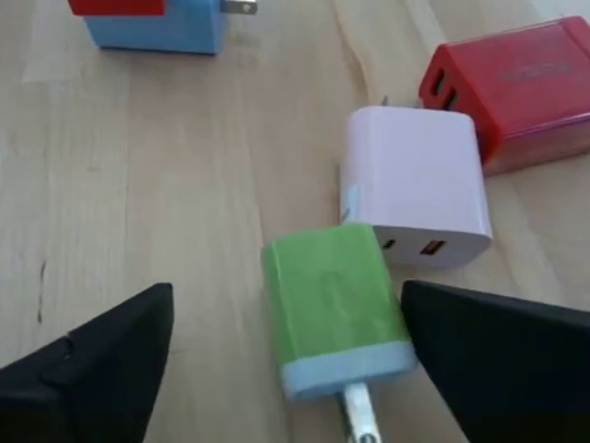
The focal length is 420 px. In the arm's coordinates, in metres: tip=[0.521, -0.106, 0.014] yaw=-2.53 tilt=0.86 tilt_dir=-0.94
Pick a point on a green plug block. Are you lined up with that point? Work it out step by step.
Green plug block: pixel (333, 309)
Going straight down, the gripper lands at: (294, 301)
Gap right in the image ≈ 0.009 m
Gap up in the image ≈ -0.005 m
Image right, in the arm's axes = (cos(yaw), sin(yaw)) = (cos(-2.53), sin(-2.53)) = (-0.819, -0.574)
Image up, in the arm's axes = (-sin(yaw), cos(yaw)) = (0.574, -0.819)
Move = gap right · image right + gap up · image up = 0.009 · (-0.819, -0.574) + (-0.005) · (0.574, -0.819) = (-0.010, -0.001) m
New position = tip + move = (0.521, -0.106) + (-0.010, -0.001) = (0.511, -0.107) m
Distance to move = √((-0.010)² + (-0.001)²) = 0.010 m
Lined up (within 0.02 m)? 0.010 < 0.02, so yes
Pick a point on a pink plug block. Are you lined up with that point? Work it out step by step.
Pink plug block: pixel (417, 187)
Going straight down, the gripper lands at: (294, 301)
Gap right in the image ≈ 0.037 m
Gap up in the image ≈ 0.033 m
Image right, in the arm's axes = (cos(yaw), sin(yaw)) = (cos(-2.53), sin(-2.53)) = (-0.819, -0.574)
Image up, in the arm's axes = (-sin(yaw), cos(yaw)) = (0.574, -0.819)
Move = gap right · image right + gap up · image up = 0.037 · (-0.819, -0.574) + 0.033 · (0.574, -0.819) = (-0.011, -0.048) m
New position = tip + move = (0.521, -0.106) + (-0.011, -0.048) = (0.510, -0.154) m
Distance to move = √((-0.011)² + (-0.048)²) = 0.049 m
Lined up (within 0.02 m)? 0.049 ≥ 0.02, so no
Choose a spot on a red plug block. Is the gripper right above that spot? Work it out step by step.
Red plug block: pixel (526, 90)
Going straight down, the gripper lands at: (294, 301)
Gap right in the image ≈ 0.079 m
Gap up in the image ≈ 0.069 m
Image right, in the arm's axes = (cos(yaw), sin(yaw)) = (cos(-2.53), sin(-2.53)) = (-0.819, -0.574)
Image up, in the arm's axes = (-sin(yaw), cos(yaw)) = (0.574, -0.819)
Move = gap right · image right + gap up · image up = 0.079 · (-0.819, -0.574) + 0.069 · (0.574, -0.819) = (-0.025, -0.102) m
New position = tip + move = (0.521, -0.106) + (-0.025, -0.102) = (0.496, -0.208) m
Distance to move = √((-0.025)² + (-0.102)²) = 0.105 m
Lined up (within 0.02 m)? 0.105 ≥ 0.02, so no
